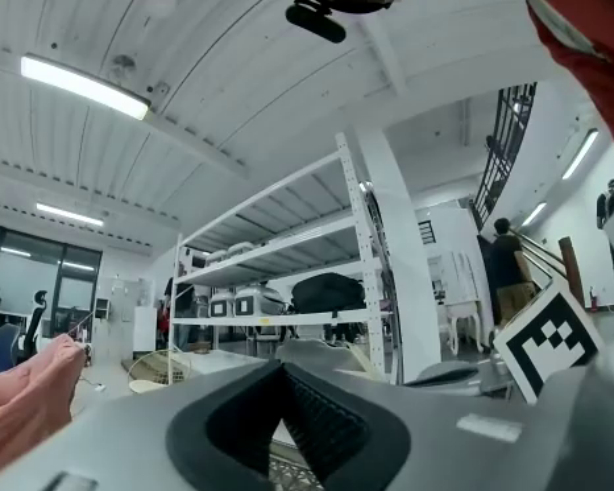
What's the z-distance of pixel x=262, y=206 from the camera in feet? Digits only.
4.8
camera to pixel x=206, y=115 distance pls
Answer in feet. Digits only.
5.3
What's the as-the-crow-flies distance from pixel x=218, y=99 to pixel x=266, y=135 in feet? Digits only.
2.1
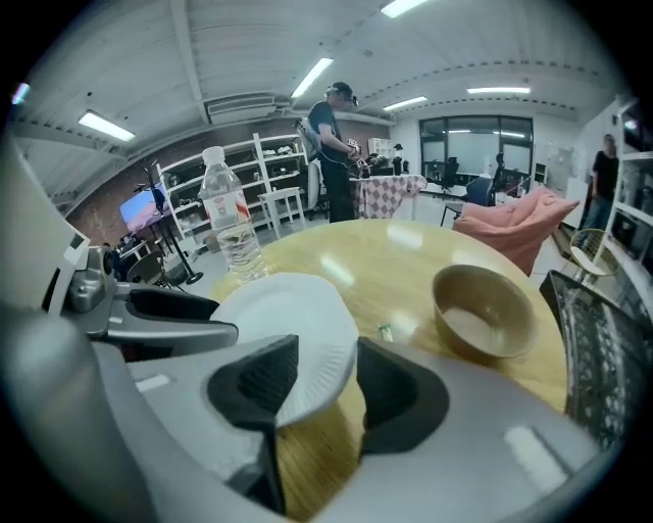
What's the z-distance of pixel x=256, y=208 from the camera in feet? Digits only.
10.8
camera to pixel x=412, y=217 distance pls
Answer in feet. Digits only.
5.5
What's the as-the-crow-flies distance from pixel x=394, y=312 to pixel x=436, y=283 in feet? Digits only.
0.2
